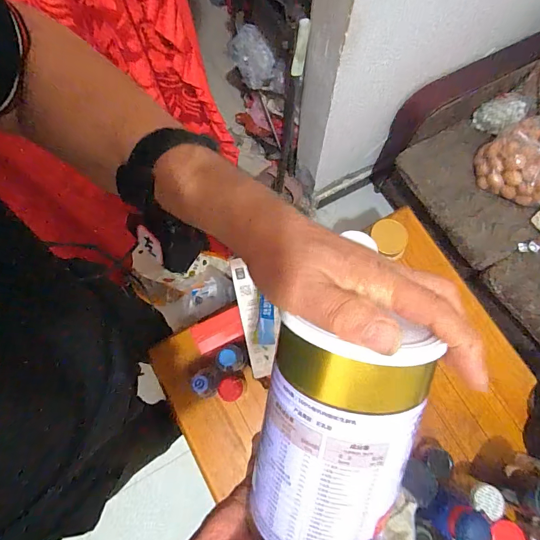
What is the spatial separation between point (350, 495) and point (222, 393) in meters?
0.536

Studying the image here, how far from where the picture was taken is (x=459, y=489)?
0.774m

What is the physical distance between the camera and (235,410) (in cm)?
88.2

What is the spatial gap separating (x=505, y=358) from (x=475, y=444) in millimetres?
237

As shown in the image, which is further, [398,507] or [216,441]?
[216,441]

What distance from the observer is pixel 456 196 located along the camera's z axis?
114.2 cm

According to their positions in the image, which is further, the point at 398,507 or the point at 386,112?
the point at 386,112

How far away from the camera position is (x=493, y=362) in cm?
91.5

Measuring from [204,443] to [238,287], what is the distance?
0.378m

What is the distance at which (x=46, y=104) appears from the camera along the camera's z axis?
287mm

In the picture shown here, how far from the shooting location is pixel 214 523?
258 millimetres

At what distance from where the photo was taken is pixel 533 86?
1.211 metres

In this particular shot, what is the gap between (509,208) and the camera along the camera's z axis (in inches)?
46.40

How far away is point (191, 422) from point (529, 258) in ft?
3.814

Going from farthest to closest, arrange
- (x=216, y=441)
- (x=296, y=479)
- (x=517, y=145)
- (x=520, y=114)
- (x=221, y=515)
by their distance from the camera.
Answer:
1. (x=520, y=114)
2. (x=517, y=145)
3. (x=216, y=441)
4. (x=221, y=515)
5. (x=296, y=479)

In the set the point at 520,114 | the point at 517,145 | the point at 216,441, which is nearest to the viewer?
the point at 216,441

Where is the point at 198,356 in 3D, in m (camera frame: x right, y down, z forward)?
(-0.176, 0.213, 0.904)

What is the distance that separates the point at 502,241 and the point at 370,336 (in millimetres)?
1223

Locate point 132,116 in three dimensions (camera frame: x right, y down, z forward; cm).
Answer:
(-11.3, -12.7, 30.3)

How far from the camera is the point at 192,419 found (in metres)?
0.867

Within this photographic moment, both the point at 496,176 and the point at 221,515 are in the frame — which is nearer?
the point at 221,515

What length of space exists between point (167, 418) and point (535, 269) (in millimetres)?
1222

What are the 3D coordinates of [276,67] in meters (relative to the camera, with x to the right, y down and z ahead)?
(0.023, -0.692, 1.222)
